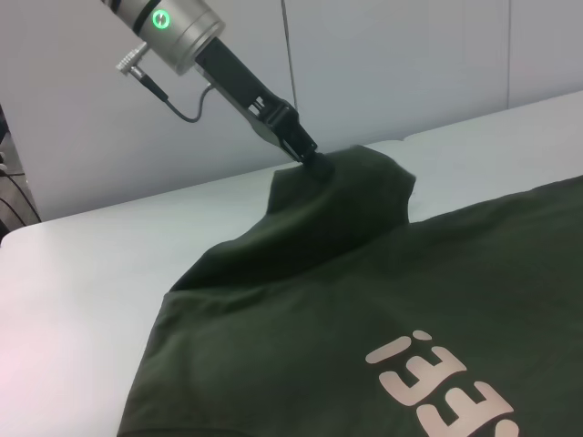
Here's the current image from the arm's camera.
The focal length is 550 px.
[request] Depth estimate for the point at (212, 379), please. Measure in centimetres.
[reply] 39.7
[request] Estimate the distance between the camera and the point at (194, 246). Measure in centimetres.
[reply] 62.2
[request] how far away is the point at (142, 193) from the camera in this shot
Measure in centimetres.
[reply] 81.5
